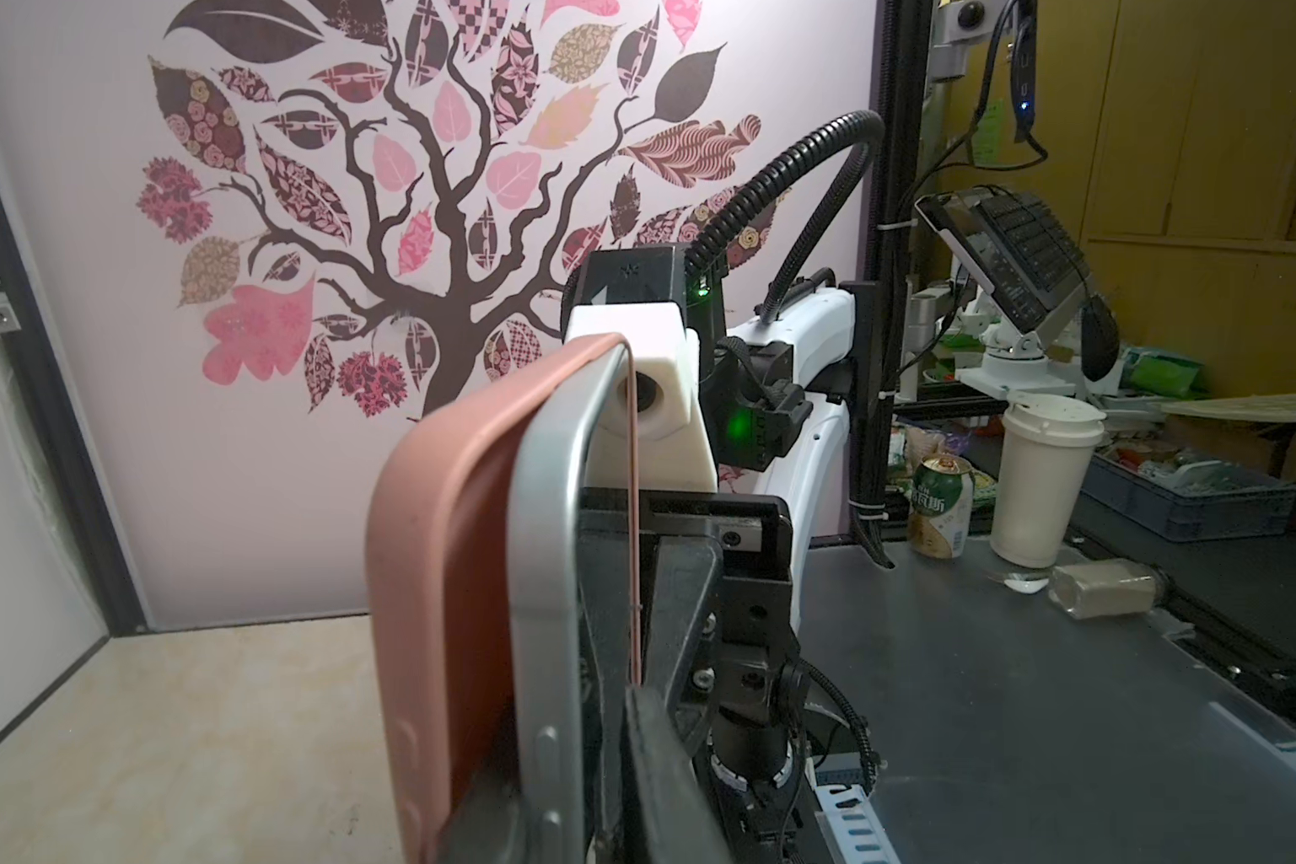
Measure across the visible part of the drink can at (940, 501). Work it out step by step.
Real span ~ 12.1 cm
Edge pixels: (935, 557), (946, 455)
Span in pixels = sqrt((946 - 935)**2 + (557 - 455)**2) = 103 px
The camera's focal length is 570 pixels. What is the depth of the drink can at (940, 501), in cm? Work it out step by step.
Distance = focal length * real span / span in pixels = 570 * 12.1 / 103 = 67.0 cm
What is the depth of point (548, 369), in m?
0.086
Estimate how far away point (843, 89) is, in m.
0.630
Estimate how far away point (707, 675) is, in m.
0.182
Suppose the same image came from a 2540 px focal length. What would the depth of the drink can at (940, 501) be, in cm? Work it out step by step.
Distance = focal length * real span / span in pixels = 2540 * 12.1 / 103 = 298.4 cm
